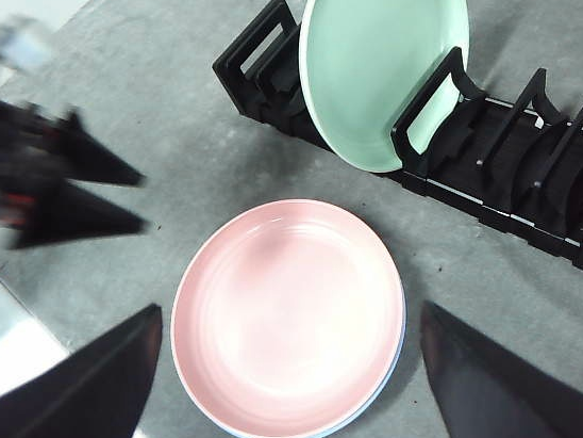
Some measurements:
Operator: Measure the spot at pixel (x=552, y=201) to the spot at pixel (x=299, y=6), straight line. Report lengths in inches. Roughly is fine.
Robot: 17 in
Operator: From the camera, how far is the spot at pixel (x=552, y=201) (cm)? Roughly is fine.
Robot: 37 cm
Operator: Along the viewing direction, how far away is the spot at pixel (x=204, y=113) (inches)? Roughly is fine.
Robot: 24 in
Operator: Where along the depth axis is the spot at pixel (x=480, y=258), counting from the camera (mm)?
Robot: 401 mm
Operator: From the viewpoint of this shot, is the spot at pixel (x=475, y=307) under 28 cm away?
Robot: No
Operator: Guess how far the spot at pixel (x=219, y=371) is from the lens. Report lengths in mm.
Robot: 412 mm
